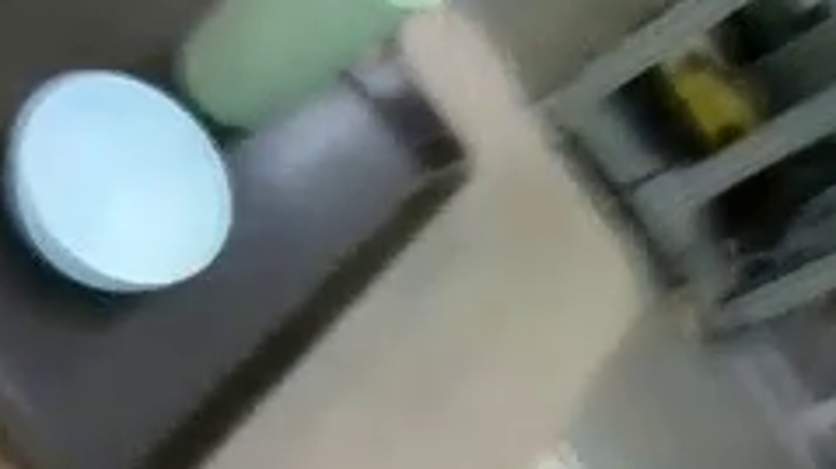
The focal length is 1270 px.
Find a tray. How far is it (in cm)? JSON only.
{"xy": [110, 397], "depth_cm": 62.8}
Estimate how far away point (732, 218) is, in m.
2.511
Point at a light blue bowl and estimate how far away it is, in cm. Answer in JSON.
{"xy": [120, 187], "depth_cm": 61.0}
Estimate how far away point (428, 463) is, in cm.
74.6
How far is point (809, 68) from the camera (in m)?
2.579
